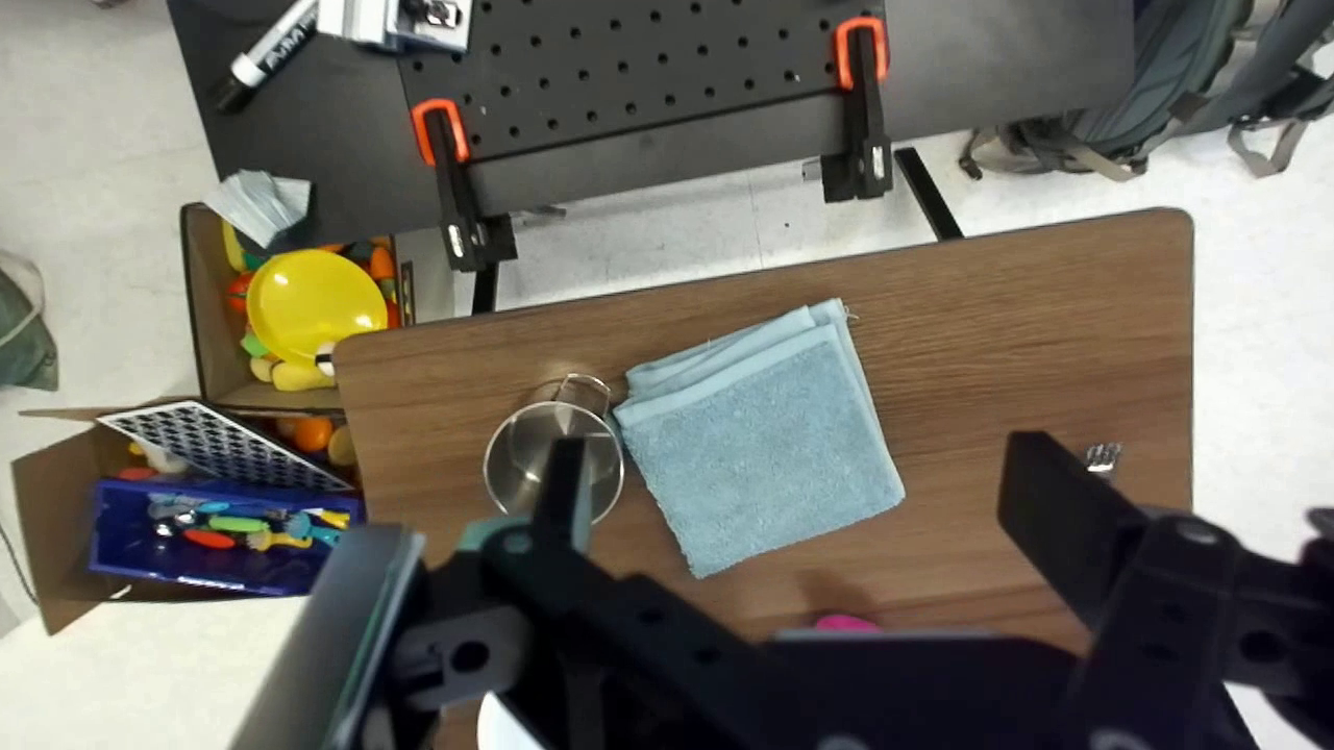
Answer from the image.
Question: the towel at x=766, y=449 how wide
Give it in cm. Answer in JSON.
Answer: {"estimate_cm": 18.0}

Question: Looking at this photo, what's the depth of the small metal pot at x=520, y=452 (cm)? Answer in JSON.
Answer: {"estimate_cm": 59.1}

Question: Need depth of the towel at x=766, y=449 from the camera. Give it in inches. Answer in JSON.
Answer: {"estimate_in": 22.6}

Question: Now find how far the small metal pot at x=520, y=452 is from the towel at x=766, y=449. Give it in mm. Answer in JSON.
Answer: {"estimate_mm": 189}

